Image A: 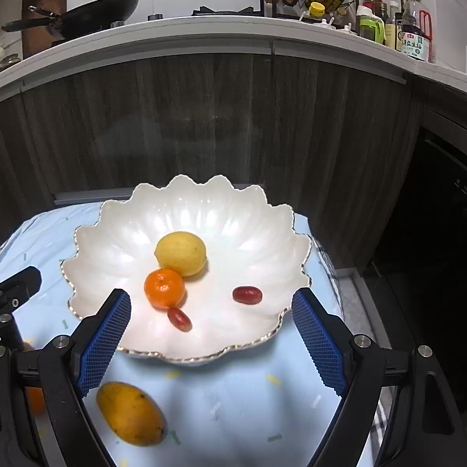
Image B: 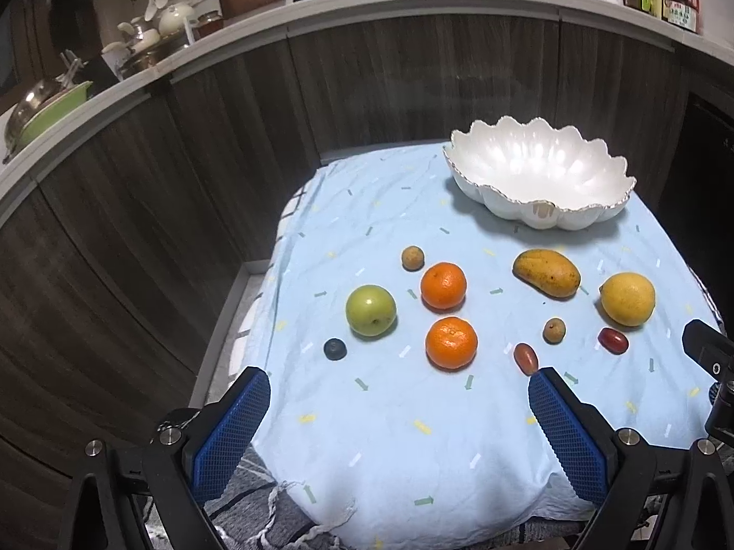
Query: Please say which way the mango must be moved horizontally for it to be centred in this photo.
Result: Left
